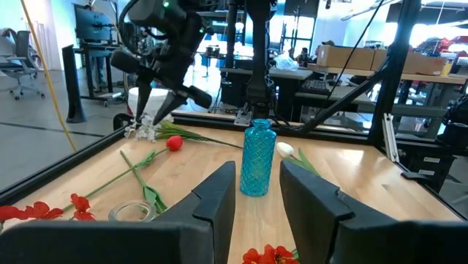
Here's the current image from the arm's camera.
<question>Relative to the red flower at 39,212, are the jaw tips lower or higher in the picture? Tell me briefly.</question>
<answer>In the picture, the jaw tips appear higher than the red flower at 39,212.</answer>
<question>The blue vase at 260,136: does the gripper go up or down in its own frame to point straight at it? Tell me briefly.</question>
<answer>The gripper should go down.</answer>
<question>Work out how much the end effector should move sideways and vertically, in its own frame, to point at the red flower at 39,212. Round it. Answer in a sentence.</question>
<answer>The gripper should go 21 centimetres to the left and 10 centimetres down.</answer>
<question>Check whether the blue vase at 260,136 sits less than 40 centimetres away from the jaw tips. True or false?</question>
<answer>true</answer>
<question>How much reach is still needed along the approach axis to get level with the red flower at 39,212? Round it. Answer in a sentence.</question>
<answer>For the fingertips to be even with the red flower at 39,212, the arm must advance 10 centimetres.</answer>
